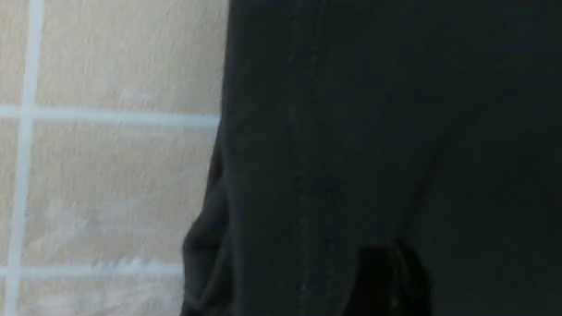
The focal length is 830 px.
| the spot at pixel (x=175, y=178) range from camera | 20.2 cm. |
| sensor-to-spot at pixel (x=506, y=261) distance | 22.6 cm. |
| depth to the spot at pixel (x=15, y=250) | 19.9 cm. |
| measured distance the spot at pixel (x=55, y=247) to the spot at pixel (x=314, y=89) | 7.1 cm. |
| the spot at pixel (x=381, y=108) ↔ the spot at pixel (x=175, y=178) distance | 5.2 cm. |
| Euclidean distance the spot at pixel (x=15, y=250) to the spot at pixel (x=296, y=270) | 6.5 cm. |
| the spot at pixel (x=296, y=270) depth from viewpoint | 20.1 cm. |
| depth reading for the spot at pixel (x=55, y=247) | 20.1 cm. |
